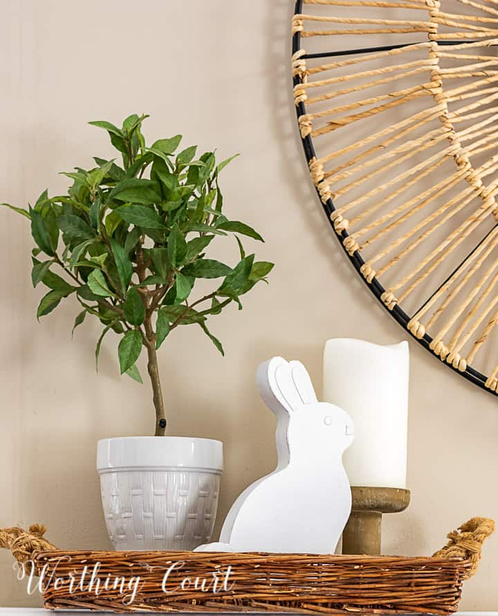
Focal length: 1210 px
width of the bunny ear located at (272, 385) in scene ... 0.018 m.
width of the green leaf located at (137, 191) in scene ... 0.023 m.
width of the white pillar candle in scene ... 0.076 m.
width of the white ceramic pot in scene ... 0.106 m.
the white ceramic pot distance from viewpoint ... 1.079 m.
the white wooden bunny figurine located at (297, 475) ↔ the green leaf located at (137, 191) distance ... 0.293 m.
the white wooden bunny figurine length ... 0.164 m.
